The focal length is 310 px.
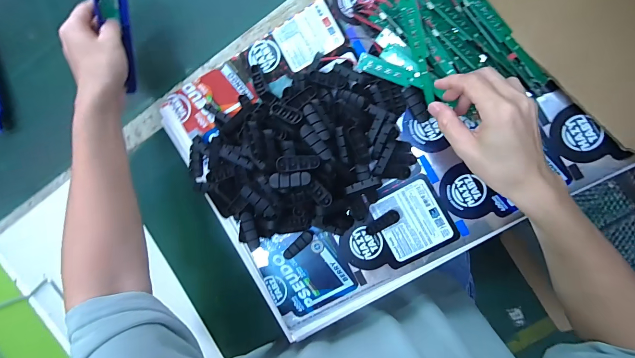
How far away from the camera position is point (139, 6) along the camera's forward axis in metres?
0.47

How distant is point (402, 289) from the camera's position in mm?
474

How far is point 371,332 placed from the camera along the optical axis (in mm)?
412

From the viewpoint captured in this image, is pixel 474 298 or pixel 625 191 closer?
pixel 474 298

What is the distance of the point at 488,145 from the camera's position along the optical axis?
0.29 metres

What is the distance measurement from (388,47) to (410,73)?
45 mm

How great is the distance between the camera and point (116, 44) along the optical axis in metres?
0.37

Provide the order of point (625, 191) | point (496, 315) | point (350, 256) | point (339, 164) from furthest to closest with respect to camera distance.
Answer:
point (496, 315)
point (625, 191)
point (350, 256)
point (339, 164)

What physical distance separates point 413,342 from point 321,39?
40.1 cm

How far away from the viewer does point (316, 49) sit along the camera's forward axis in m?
0.41

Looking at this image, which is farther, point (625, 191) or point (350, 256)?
point (625, 191)

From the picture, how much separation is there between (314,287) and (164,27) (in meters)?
0.46

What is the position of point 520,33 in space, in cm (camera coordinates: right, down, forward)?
(30.8, -22.0, 46.5)

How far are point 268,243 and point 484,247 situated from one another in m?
1.04

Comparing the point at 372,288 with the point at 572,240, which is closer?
the point at 572,240

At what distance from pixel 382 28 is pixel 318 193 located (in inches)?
8.73

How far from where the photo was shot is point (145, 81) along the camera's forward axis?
49.0cm

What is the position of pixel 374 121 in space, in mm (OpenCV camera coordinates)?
(68, -68, 366)

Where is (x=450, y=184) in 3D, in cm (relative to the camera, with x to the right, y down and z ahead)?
(17.1, 0.6, 39.5)

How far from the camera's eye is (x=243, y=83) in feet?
1.41

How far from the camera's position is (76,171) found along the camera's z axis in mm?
320

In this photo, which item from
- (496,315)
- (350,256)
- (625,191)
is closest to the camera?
(350,256)

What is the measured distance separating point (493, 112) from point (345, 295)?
282 mm
